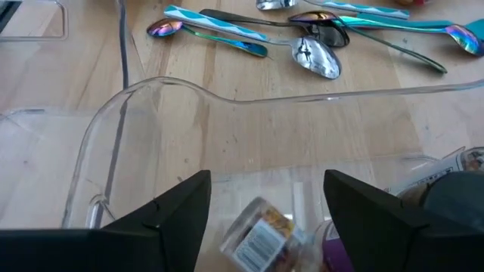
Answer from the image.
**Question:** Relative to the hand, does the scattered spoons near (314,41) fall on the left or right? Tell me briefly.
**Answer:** I'm going with right.

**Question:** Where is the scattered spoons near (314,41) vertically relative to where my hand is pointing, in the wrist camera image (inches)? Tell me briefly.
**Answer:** Estimate: 2.3 inches up.

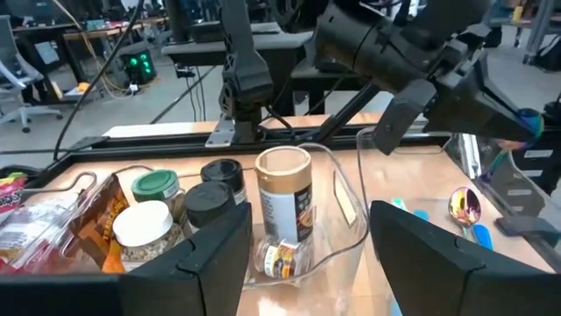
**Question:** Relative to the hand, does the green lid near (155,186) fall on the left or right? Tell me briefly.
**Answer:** I'm going with left.

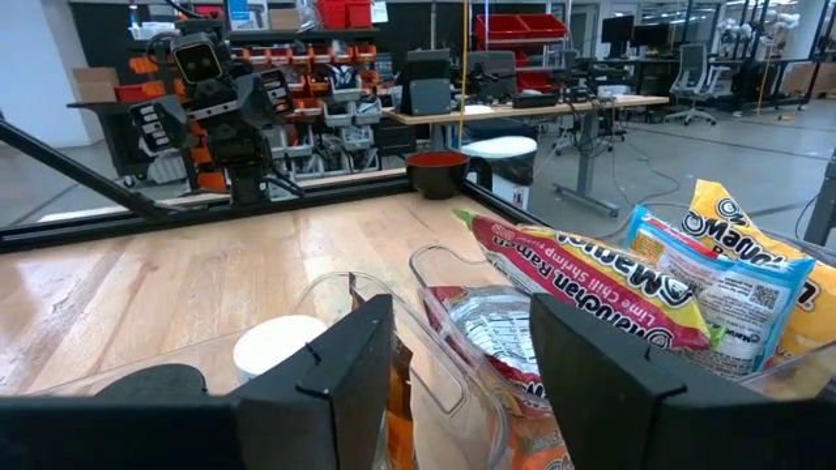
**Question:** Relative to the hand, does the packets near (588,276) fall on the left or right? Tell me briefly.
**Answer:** I'm going with right.

